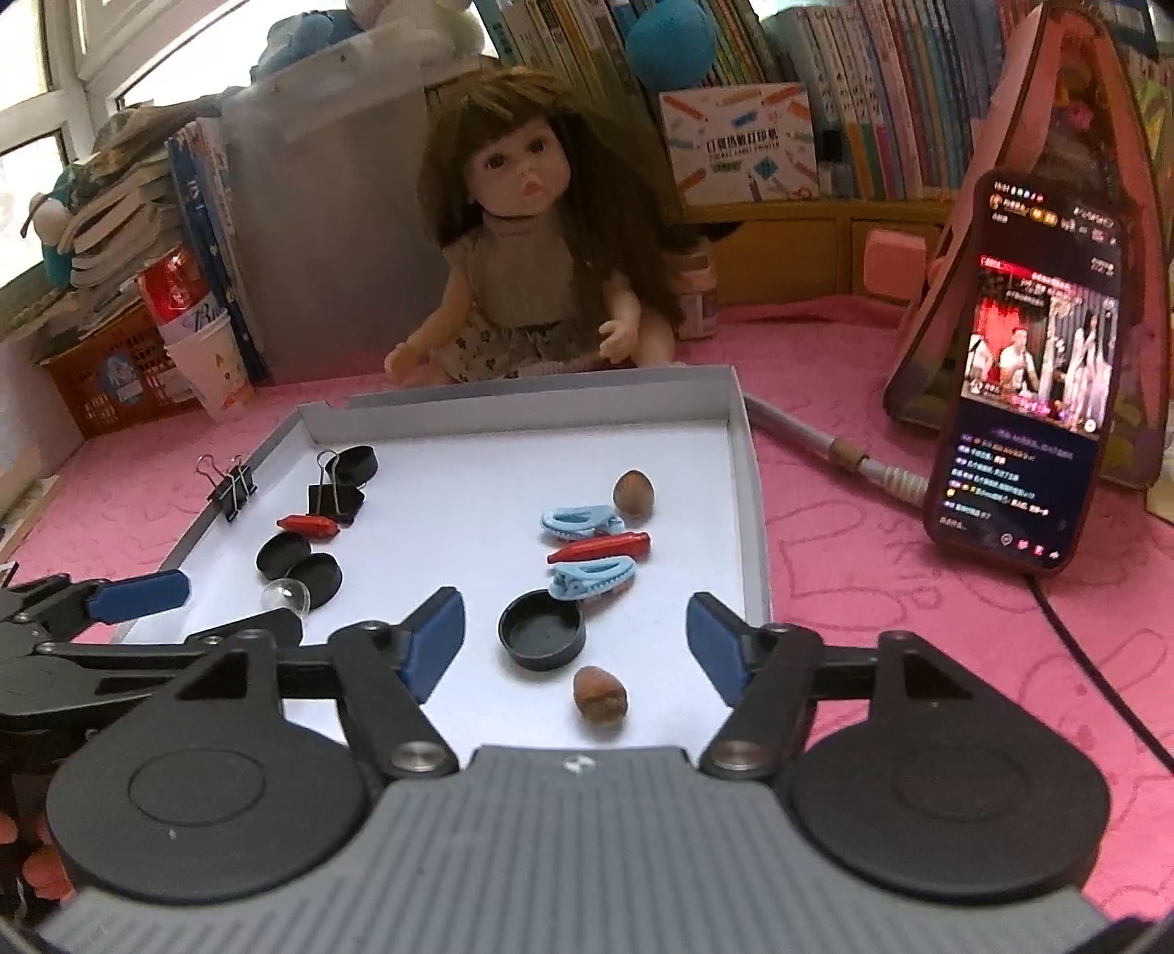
> Where would the phone land, top or bottom, once the image is given a quarter-turn clockwise?
1: bottom 2: top
1
> Swinging the camera left or right: which one points it more at the phone?
1: right 2: left
1
